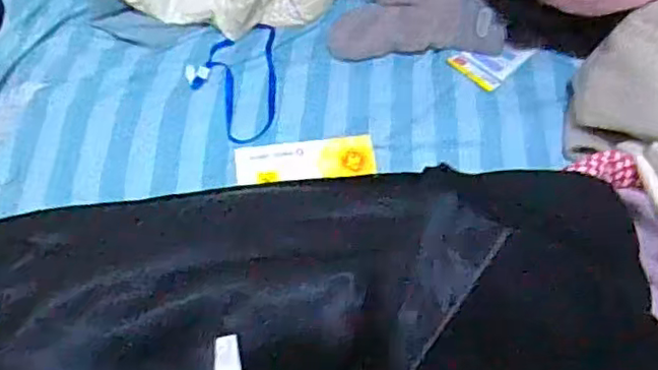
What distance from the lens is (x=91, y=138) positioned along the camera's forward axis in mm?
723

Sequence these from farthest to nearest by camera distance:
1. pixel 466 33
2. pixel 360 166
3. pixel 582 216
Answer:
pixel 466 33 → pixel 360 166 → pixel 582 216

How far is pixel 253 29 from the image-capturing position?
816 mm

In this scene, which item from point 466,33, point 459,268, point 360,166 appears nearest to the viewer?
point 459,268

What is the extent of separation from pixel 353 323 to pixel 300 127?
28.2 cm

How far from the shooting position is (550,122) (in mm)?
734

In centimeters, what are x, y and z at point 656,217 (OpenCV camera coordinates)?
(29.6, 2.9, 54.7)

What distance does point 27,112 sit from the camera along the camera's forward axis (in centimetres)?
74.9

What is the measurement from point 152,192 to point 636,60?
20.88 inches

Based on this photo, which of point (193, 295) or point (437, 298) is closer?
point (437, 298)

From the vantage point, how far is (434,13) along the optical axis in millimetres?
739

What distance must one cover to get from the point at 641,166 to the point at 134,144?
534 mm

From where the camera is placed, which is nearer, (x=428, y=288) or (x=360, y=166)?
(x=428, y=288)

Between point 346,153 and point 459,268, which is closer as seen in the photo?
point 459,268

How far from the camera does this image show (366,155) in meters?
0.690

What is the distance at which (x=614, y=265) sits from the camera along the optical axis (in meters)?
0.524

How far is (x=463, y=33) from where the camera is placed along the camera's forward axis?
75.4 cm

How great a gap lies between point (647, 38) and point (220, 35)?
506 millimetres

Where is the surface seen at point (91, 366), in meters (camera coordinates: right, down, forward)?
(-0.190, 0.146, 0.537)

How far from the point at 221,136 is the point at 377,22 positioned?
0.225 m

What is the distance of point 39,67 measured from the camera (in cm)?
78.9

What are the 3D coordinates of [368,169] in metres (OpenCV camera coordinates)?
(0.043, -0.017, 0.687)

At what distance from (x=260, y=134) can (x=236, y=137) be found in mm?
28
